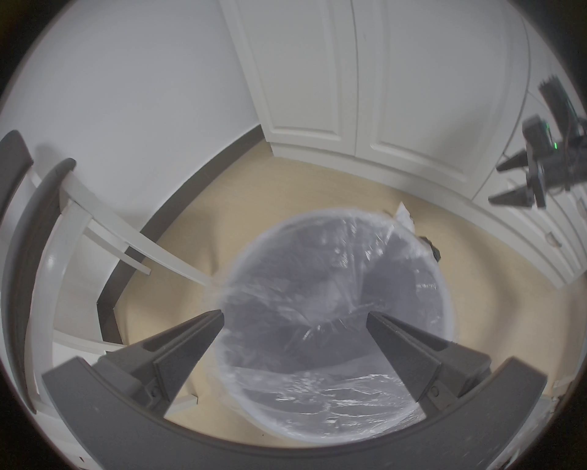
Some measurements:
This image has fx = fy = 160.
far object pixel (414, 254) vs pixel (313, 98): pixel (313, 98)
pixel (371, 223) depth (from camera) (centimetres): 16.5
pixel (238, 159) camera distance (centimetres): 77.2
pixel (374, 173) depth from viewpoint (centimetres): 49.0
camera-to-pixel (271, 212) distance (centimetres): 52.3
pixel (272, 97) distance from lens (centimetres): 43.3
